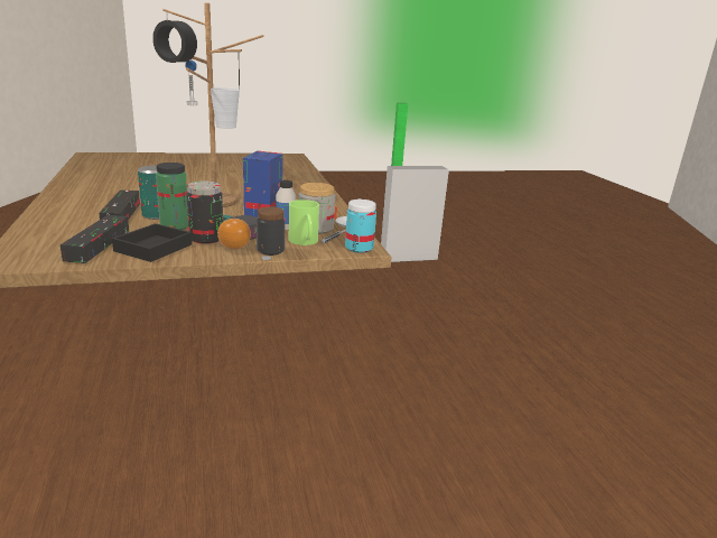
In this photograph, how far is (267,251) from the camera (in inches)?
47.38

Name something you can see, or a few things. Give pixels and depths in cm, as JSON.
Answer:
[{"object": "box", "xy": [261, 181], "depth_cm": 136.1}, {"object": "tray", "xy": [151, 239], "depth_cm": 125.0}, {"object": "jar", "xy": [270, 231], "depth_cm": 118.6}, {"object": "cup", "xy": [225, 107], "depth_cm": 138.4}]

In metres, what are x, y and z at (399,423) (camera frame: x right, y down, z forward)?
(0.160, 0.602, 2.174)

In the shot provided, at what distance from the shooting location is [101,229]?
47.01 inches

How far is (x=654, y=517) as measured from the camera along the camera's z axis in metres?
1.813

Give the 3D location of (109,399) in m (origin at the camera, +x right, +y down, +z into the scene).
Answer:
(-0.986, 0.516, 2.198)

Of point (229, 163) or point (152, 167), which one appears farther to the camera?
point (229, 163)

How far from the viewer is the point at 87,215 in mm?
1379

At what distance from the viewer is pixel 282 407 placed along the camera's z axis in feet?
7.281

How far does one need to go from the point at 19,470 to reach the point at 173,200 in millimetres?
1205

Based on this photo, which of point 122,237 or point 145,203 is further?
point 145,203

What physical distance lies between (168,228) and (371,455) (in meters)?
1.167

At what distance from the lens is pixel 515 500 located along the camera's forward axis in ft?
6.048

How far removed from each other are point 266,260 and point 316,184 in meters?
0.281

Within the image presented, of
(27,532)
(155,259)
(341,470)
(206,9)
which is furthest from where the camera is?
(341,470)

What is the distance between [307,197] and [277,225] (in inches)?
6.51

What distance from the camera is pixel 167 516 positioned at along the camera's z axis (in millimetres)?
1699

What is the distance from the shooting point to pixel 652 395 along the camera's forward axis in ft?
8.065
